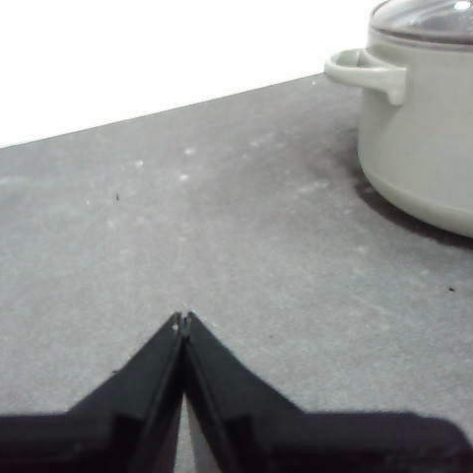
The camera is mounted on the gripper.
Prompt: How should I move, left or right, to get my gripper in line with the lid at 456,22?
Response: Right.

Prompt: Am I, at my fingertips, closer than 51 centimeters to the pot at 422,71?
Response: Yep.

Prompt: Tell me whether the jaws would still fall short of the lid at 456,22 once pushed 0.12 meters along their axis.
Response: Yep.

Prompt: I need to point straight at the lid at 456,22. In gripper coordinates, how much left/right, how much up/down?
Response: Right: 22.8 centimeters / up: 10.9 centimeters.

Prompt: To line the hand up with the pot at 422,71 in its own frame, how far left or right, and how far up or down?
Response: Right: 15.0 centimeters / up: 7.0 centimeters.

